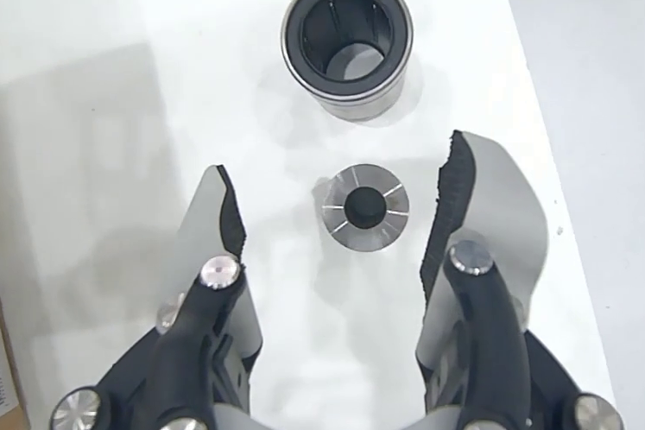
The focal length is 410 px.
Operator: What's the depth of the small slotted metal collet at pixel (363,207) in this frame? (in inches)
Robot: 6.9 inches from the camera.
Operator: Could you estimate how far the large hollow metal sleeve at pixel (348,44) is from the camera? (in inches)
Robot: Approximately 8.4 inches.
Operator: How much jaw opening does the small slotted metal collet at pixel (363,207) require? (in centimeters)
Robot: Just about 3.7 centimeters.
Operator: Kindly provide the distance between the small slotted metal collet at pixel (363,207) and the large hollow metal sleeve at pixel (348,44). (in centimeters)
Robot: Estimated: 9.0 centimeters.
